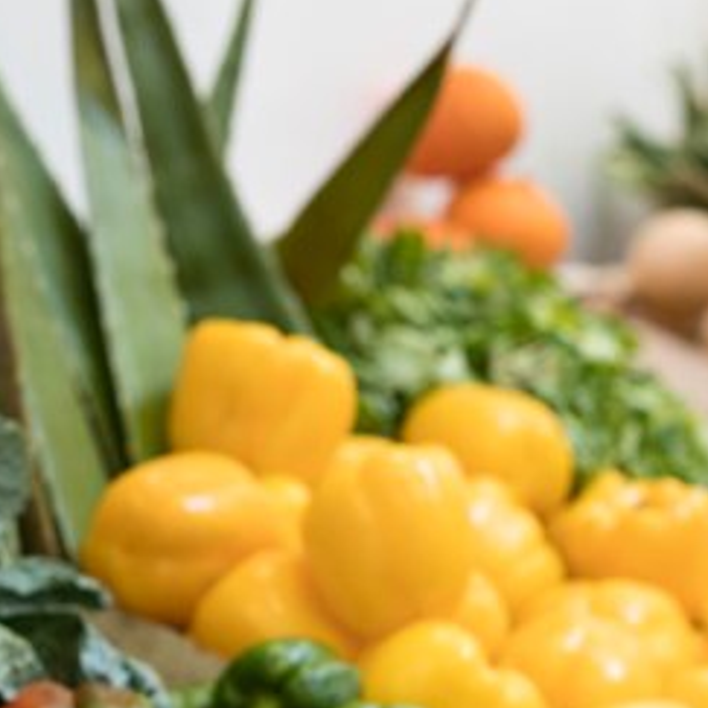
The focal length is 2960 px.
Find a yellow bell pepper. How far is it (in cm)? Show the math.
Position in the image: (179, 531)
Edge pixels: (88, 572), (272, 490)
Apparent span = sqrt((272 - 88)**2 + (572 - 490)**2) = 201 px
Actual span ~ 9.7 cm
Distance from the camera = focal length * actual span / apparent span = 2960 * 9.7 / 201 = 142.8 cm
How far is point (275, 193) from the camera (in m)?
1.904
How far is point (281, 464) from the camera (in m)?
1.484
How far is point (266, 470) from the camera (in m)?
1.487
